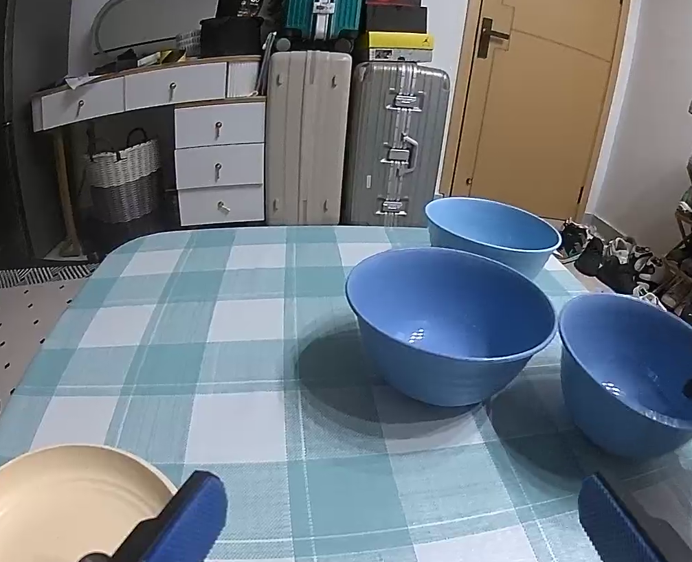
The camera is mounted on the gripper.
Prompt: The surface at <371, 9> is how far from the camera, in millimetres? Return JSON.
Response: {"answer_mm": 1404}

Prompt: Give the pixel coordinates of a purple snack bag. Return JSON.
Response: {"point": null}

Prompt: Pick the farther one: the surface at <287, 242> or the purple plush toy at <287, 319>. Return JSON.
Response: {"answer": null}

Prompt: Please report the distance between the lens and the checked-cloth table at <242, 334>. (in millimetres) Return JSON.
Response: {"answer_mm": 410}

